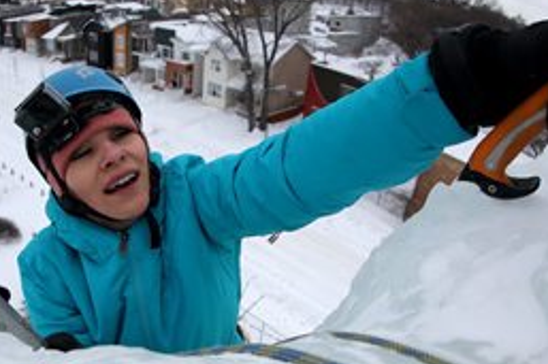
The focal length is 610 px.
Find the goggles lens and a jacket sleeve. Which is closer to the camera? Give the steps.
Goggles lens: pixel (56, 118), depth ≈ 98.6 cm
Jacket sleeve: pixel (329, 158), depth ≈ 87.9 cm
Compare the depths: 87.9 < 98.6
Closer to the camera: jacket sleeve
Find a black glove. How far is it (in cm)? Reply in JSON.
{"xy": [529, 64], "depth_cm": 72.5}
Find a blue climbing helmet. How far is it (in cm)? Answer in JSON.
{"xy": [69, 107], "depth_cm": 99.2}
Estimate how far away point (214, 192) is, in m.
1.058
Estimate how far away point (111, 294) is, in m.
0.990
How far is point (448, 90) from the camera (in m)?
0.758
